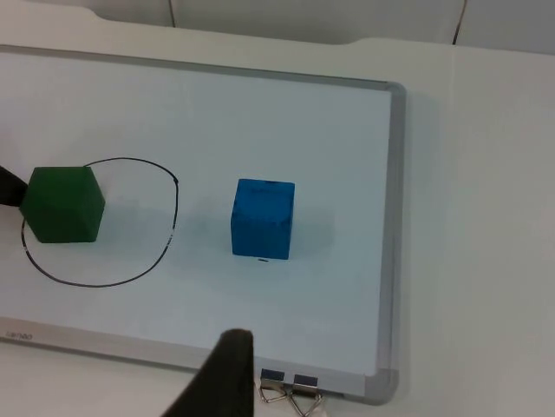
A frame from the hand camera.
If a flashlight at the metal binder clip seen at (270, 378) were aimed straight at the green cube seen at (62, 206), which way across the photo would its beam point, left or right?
left

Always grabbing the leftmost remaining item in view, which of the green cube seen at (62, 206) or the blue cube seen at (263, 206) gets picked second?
the blue cube

